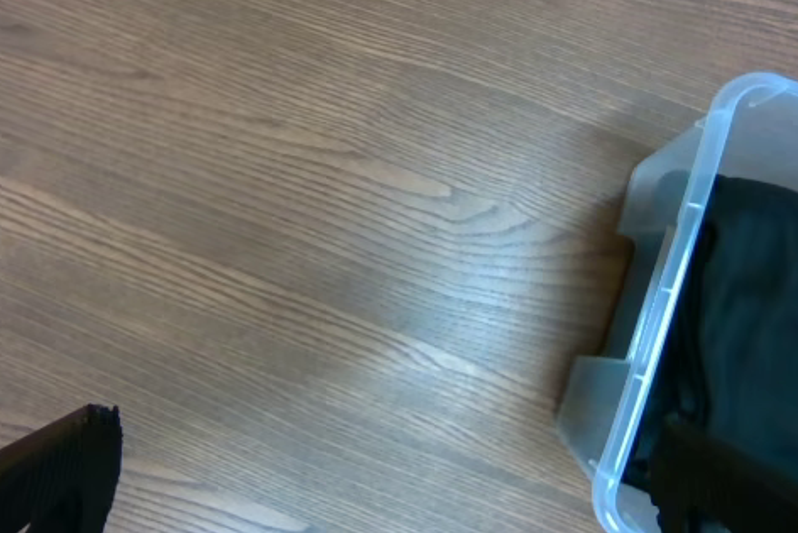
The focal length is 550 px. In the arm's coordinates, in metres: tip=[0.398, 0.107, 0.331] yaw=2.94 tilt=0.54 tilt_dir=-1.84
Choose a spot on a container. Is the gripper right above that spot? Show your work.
Container: pixel (783, 134)
Going straight down, the gripper lands at: (365, 322)
Gap right in the picture ≈ 0.262 m
Gap up in the picture ≈ 0.124 m
Picture right, in the arm's axes = (cos(yaw), sin(yaw)) = (cos(2.94), sin(2.94)) = (-0.980, 0.200)
Picture up, in the arm's axes = (-sin(yaw), cos(yaw)) = (-0.200, -0.980)
Move = gap right * picture right + gap up * picture up = 0.262 * (-0.980, 0.200) + 0.124 * (-0.200, -0.980) = (-0.282, -0.069) m
New position = tip + move = (0.398, 0.107) + (-0.282, -0.069) = (0.116, 0.038) m
Distance to move = sqrt((-0.282)^2 + (-0.069)^2) = 0.290 m
Lined up (within 0.02 m)? 0.290 >= 0.02, so no
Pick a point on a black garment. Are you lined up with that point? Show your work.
Black garment: pixel (792, 361)
Going straight down, the gripper lands at: (365, 322)
Gap right in the picture ≈ 0.250 m
Gap up in the picture ≈ -0.015 m
Picture right, in the arm's axes = (cos(yaw), sin(yaw)) = (cos(2.94), sin(2.94)) = (-0.980, 0.200)
Picture up, in the arm's axes = (-sin(yaw), cos(yaw)) = (-0.200, -0.980)
Move = gap right * picture right + gap up * picture up = 0.250 * (-0.980, 0.200) + (-0.015) * (-0.200, -0.980) = (-0.242, 0.065) m
New position = tip + move = (0.398, 0.107) + (-0.242, 0.065) = (0.156, 0.172) m
Distance to move = sqrt((-0.242)^2 + 0.065^2) = 0.251 m
Lined up (within 0.02 m)? 0.251 >= 0.02, so no
